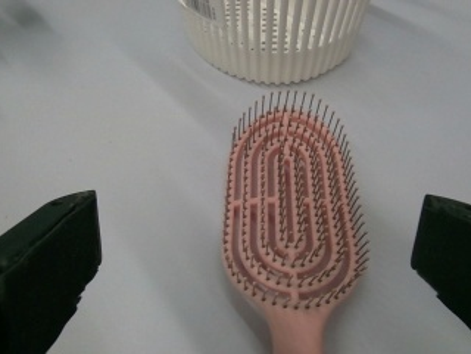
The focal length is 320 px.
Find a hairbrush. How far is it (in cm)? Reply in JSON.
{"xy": [290, 202], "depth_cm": 17.4}
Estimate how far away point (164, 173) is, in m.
0.204
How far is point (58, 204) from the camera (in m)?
0.079
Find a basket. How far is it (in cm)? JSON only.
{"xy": [275, 37], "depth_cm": 20.0}
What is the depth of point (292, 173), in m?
0.181
